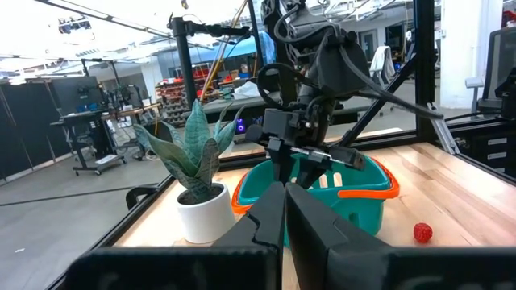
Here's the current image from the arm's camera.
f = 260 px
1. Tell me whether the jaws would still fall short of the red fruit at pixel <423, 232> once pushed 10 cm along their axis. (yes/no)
Yes
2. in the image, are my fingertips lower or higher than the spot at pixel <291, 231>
Higher
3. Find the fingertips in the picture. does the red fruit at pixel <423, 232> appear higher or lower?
Lower
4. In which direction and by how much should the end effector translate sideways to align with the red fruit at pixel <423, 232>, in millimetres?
221 mm right
